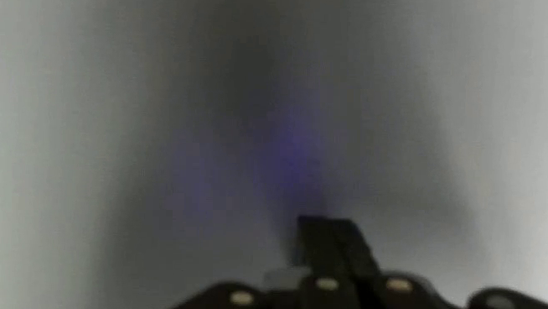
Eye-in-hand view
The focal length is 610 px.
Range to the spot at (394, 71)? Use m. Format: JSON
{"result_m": 0.197}

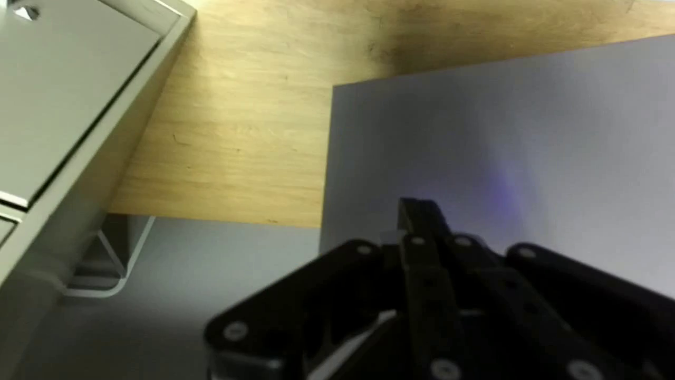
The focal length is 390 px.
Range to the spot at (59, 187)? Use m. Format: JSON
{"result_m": 0.331}

